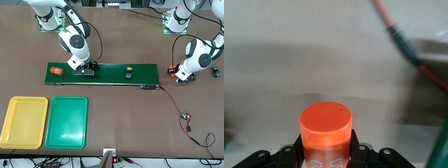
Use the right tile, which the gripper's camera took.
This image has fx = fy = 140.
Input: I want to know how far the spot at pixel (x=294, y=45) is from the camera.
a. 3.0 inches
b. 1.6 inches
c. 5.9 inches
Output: c
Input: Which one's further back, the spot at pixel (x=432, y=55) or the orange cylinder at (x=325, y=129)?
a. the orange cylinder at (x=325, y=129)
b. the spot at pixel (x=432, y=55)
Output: b
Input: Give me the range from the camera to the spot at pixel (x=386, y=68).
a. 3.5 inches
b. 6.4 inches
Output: b
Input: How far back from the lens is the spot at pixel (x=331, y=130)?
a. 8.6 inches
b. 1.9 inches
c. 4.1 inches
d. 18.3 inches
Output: c
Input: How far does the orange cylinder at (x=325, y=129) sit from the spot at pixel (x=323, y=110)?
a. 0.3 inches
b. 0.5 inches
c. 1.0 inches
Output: c
